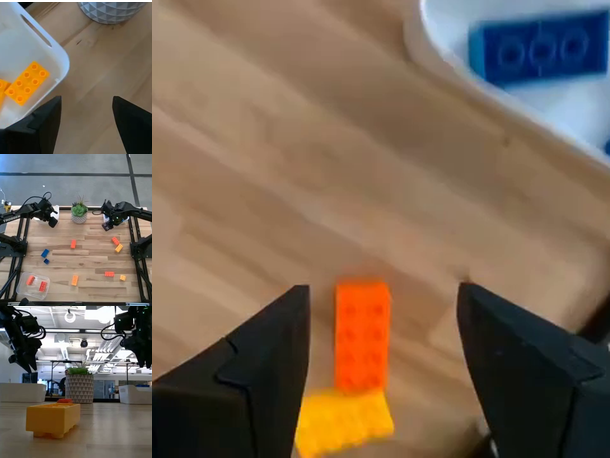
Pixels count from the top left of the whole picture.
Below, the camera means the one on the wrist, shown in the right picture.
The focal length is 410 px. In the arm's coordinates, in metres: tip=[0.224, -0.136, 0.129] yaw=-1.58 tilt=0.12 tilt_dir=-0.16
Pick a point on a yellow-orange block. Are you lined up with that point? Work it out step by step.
Yellow-orange block: pixel (342, 424)
Spot straight below the gripper: (362, 203)
Error right in the picture ≈ -0.013 m
Error up in the picture ≈ -0.139 m
Picture right, in the arm's axes = (cos(yaw), sin(yaw)) = (cos(-1.58), sin(-1.58)) = (-0.009, -1.000)
Picture up, in the arm's axes = (-sin(yaw), cos(yaw)) = (1.000, -0.009)
Move = error right × picture right + error up × picture up = -0.013 × (-0.009, -1.000) + (-0.139) × (1.000, -0.009) = (-0.139, 0.014) m
Goal = tip + move = (0.224, -0.136) + (-0.139, 0.014) = (0.085, -0.122) m
Length of the move = √((-0.139)² + 0.014²) = 0.140 m
Lined up (within 0.02 m)? 0.140 ≥ 0.02, so no
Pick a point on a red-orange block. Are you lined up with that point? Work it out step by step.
Red-orange block: pixel (363, 333)
Spot straight below the gripper: (362, 203)
Error right in the picture ≈ 0.001 m
Error up in the picture ≈ -0.075 m
Picture right, in the arm's axes = (cos(yaw), sin(yaw)) = (cos(-1.58), sin(-1.58)) = (-0.009, -1.000)
Picture up, in the arm's axes = (-sin(yaw), cos(yaw)) = (1.000, -0.009)
Move = error right × picture right + error up × picture up = 0.001 × (-0.009, -1.000) + (-0.075) × (1.000, -0.009) = (-0.075, 0.000) m
Goal = tip + move = (0.224, -0.136) + (-0.075, 0.000) = (0.149, -0.136) m
Length of the move = √((-0.075)² + 0.000²) = 0.075 m
Lined up (within 0.02 m)? 0.075 ≥ 0.02, so no
